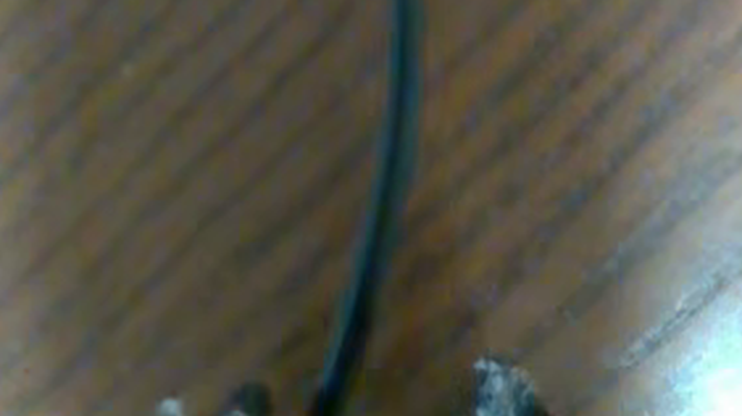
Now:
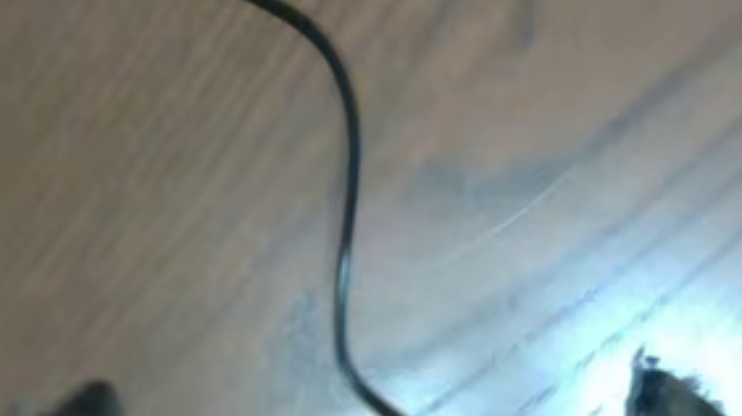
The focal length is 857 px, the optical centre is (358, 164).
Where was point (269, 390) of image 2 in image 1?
out of view
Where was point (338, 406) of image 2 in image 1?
out of view
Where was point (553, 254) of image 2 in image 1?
out of view
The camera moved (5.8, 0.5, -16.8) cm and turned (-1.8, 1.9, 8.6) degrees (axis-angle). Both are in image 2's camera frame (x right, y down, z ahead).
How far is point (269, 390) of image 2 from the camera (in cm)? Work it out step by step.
Match in image 1: out of view, so can't triangulate
Depth by eye ≈ 27.7 cm
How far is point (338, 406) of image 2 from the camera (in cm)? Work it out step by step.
Match in image 1: out of view, so can't triangulate
Depth by eye ≈ 27.6 cm
